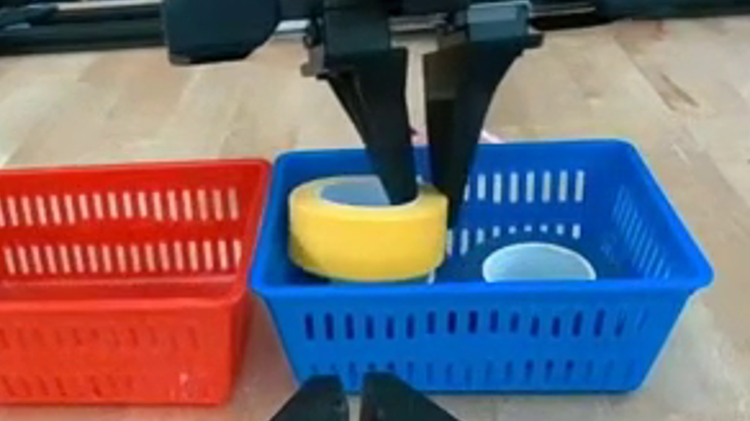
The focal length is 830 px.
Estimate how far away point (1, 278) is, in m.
0.407
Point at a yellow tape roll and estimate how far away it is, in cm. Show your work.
Position in the image: (360, 240)
Endpoints: (288, 229), (445, 229)
Size in the image = 445 - 288 = 157 px
Actual size ≈ 6.2 cm
Distance = focal length * actual size / size in the image = 830 * 6.2 / 157 = 32.8 cm
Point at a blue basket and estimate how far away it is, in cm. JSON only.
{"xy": [463, 335], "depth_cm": 29.2}
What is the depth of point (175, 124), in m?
0.577
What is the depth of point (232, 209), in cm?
38.2
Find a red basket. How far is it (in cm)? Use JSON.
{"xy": [83, 257], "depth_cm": 40.1}
